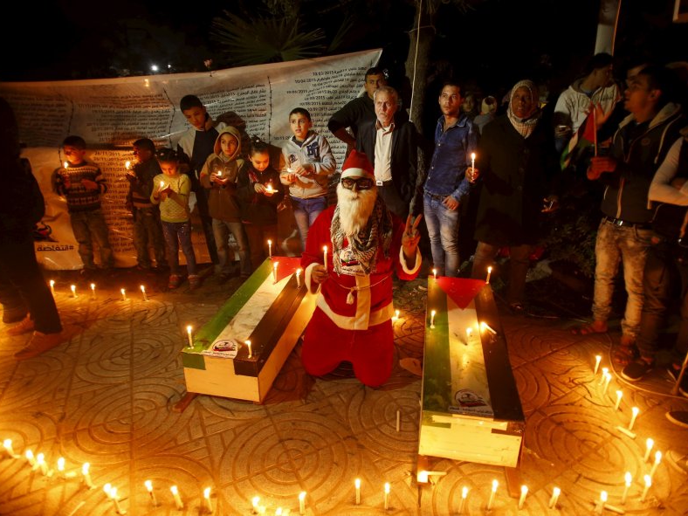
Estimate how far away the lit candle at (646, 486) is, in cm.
297.1
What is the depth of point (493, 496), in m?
2.861
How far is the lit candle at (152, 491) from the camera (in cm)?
290.0
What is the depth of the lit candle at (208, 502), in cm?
291.8
